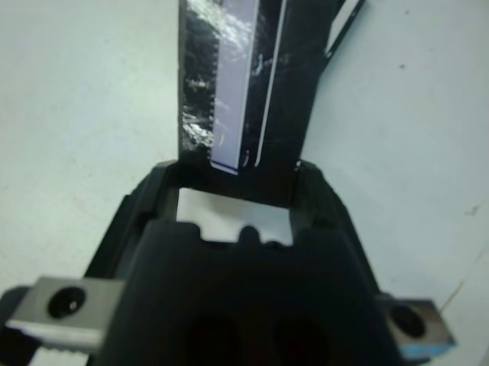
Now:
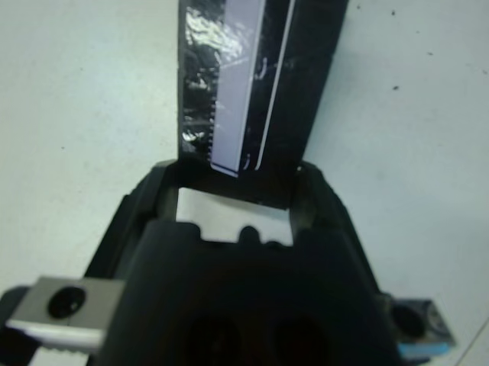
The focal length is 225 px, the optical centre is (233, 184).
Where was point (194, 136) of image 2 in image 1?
moved
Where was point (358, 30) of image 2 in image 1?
[396, 14]
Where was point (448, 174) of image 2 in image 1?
[448, 142]
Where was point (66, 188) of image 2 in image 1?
[125, 64]
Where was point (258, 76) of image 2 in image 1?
moved
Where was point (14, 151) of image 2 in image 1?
[88, 22]
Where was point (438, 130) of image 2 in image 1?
[445, 106]
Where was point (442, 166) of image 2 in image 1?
[444, 135]
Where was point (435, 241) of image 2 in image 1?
[430, 195]
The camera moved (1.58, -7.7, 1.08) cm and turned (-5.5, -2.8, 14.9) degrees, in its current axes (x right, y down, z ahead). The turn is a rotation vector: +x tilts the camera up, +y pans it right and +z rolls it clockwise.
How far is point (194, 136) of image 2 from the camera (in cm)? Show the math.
Same point in image 1: it moved, so can't triangulate
Estimated depth ≈ 10.1 cm
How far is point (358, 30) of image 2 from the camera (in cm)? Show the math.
Same point in image 1: (396, 14)
Lens distortion: too large to triangulate
Estimated depth ≈ 13.2 cm
